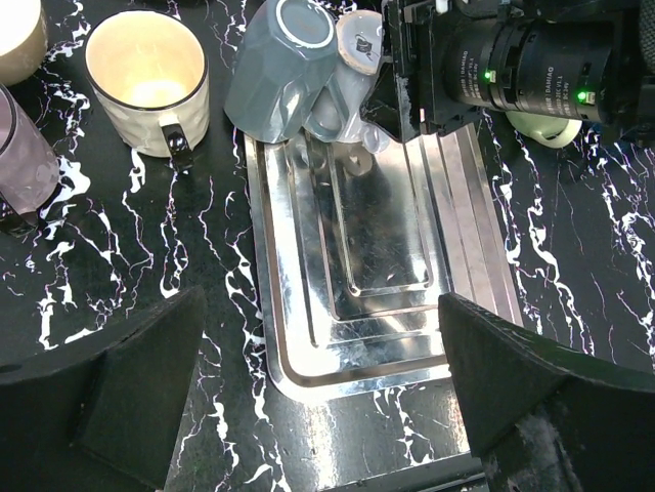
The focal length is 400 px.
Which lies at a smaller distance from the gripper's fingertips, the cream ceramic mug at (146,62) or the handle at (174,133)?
the handle
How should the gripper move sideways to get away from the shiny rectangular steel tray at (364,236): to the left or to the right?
left
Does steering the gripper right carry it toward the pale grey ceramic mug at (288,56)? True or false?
false
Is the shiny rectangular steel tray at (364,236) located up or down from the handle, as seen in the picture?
down
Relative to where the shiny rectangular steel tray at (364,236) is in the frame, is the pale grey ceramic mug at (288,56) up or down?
up
